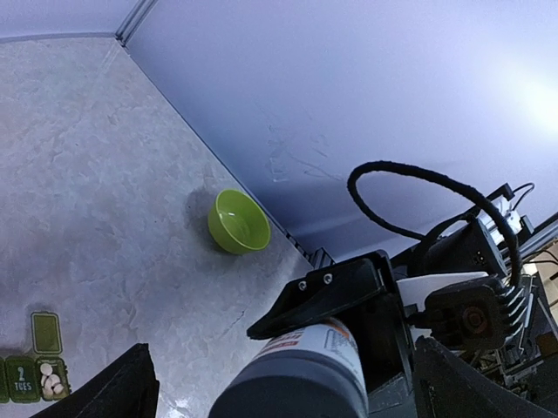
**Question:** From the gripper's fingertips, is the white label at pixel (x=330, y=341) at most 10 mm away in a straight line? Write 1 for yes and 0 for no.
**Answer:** 0

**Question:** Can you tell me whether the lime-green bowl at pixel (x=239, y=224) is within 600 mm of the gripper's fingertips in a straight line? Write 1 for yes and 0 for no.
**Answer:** 1

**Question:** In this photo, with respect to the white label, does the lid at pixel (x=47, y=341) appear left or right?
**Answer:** left

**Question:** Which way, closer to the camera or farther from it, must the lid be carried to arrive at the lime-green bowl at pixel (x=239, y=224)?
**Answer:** farther

